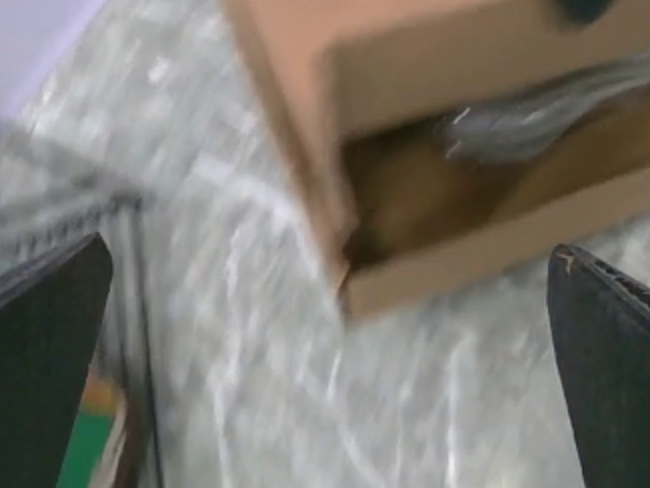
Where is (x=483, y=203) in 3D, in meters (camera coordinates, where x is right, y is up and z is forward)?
(0.085, 0.022, 0.417)

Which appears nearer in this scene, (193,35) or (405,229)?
(405,229)

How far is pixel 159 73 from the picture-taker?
58.1 cm

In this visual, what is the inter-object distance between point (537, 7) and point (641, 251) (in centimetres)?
23.6

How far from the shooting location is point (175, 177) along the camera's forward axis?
1.792 ft

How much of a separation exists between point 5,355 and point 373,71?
142mm

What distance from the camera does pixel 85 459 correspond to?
0.423 m

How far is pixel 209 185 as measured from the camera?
0.534 m

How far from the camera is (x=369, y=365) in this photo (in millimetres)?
457

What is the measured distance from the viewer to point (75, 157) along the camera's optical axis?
1.920 feet

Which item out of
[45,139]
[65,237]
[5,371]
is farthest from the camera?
[45,139]

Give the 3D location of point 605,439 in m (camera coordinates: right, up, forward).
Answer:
(0.041, -0.028, 0.116)

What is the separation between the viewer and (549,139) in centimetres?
40.3

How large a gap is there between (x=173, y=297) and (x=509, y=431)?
8.97 inches

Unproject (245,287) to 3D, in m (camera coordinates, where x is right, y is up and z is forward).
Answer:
(-0.050, -0.026, 0.501)

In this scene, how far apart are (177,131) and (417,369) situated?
245 mm

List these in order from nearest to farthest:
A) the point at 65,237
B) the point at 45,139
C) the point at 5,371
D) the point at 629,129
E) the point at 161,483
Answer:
the point at 5,371 < the point at 629,129 < the point at 161,483 < the point at 65,237 < the point at 45,139

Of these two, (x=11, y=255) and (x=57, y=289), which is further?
(x=11, y=255)

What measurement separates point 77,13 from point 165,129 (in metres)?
0.151

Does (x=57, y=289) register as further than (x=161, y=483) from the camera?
No

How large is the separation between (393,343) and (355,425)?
0.050m

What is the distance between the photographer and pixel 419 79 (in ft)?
0.767

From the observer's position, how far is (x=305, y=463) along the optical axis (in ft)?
1.488
